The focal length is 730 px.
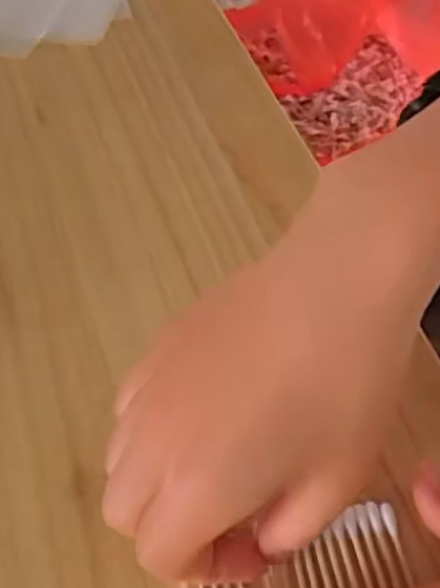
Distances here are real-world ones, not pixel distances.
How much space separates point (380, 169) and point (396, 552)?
0.461ft

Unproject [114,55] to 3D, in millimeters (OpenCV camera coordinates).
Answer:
(-59, -135, 404)

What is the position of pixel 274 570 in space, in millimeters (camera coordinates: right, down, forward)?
(20, 99, 270)

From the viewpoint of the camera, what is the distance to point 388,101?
0.870 m

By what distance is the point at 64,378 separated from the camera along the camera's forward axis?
31.0cm

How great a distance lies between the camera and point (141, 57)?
409mm

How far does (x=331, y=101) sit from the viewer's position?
2.870ft

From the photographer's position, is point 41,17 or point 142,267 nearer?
point 142,267

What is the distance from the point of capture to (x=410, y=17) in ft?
2.782

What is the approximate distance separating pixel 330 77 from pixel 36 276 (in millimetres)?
612

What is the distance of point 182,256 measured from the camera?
341 millimetres

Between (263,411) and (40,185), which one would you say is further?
(40,185)

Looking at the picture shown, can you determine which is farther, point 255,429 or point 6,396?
point 6,396

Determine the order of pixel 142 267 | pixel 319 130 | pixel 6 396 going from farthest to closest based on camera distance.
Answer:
pixel 319 130, pixel 142 267, pixel 6 396

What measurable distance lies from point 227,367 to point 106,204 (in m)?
0.164

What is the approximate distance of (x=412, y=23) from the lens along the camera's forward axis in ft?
2.803

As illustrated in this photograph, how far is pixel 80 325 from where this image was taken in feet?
1.058

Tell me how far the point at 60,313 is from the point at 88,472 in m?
0.074

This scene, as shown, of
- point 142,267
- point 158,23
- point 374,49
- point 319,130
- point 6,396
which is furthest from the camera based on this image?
point 374,49

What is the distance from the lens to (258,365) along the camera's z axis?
210 mm

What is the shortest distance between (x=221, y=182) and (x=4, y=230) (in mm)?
108

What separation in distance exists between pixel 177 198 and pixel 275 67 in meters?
0.613

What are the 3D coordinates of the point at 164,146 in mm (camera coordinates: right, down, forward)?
(-29, -77, 377)
